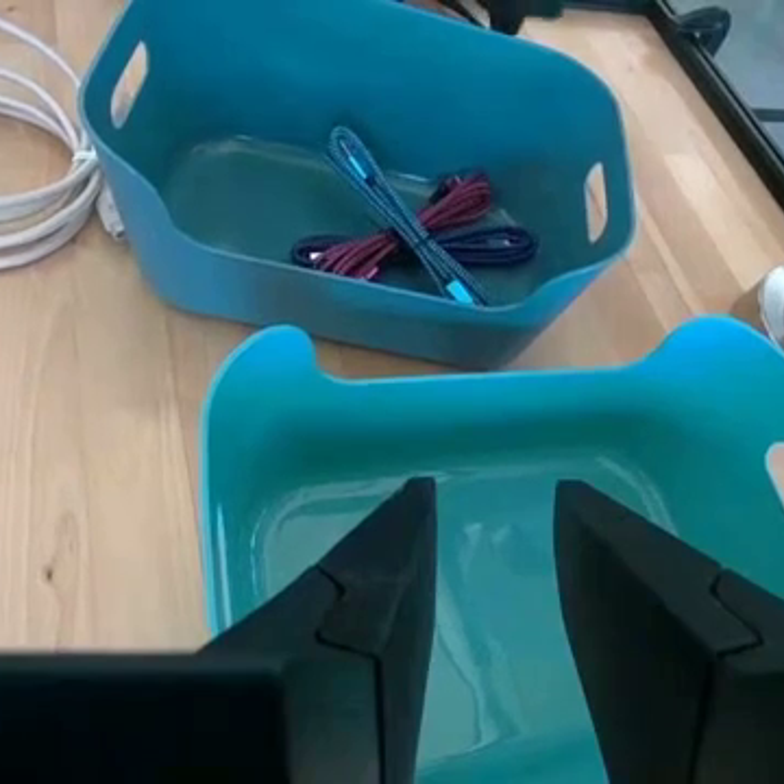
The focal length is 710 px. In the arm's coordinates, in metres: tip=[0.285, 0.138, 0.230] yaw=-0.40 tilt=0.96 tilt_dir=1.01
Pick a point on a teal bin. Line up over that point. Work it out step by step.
Teal bin: pixel (460, 99)
Spot straight below the gripper: (334, 730)
Offset right in the image ≈ 0.046 m
Offset up in the image ≈ 0.366 m
Image right, in the arm's axes = (cos(yaw), sin(yaw)) = (cos(-0.40), sin(-0.40)) = (0.921, -0.389)
Image up, in the arm's axes = (-sin(yaw), cos(yaw)) = (0.389, 0.921)
Move = offset right · image right + offset up · image up = 0.046 · (0.921, -0.389) + 0.366 · (0.389, 0.921) = (0.185, 0.319) m
Goal = tip + move = (0.285, 0.138) + (0.185, 0.319) = (0.470, 0.457) m
Length of the move = √(0.185² + 0.319²) = 0.369 m
Already lined up (within 0.02 m)? 0.369 ≥ 0.02, so no
